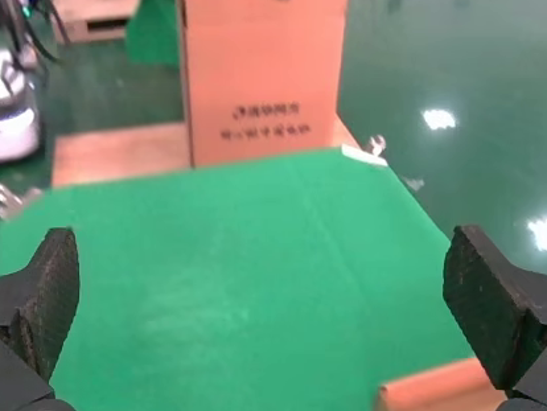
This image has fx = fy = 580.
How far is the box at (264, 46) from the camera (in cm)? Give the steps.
Real size ≈ 42.3 cm
Edge pixels: (183, 53), (342, 41)
Size in the image = sqrt((342 - 183)^2 + (53 - 41)^2) = 159 px
Distance from the camera = focal length * real size / size in the image = 580 * 42.3 / 159 = 154.3 cm
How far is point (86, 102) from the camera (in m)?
2.57
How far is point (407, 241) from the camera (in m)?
0.77
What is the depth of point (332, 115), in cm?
165.8
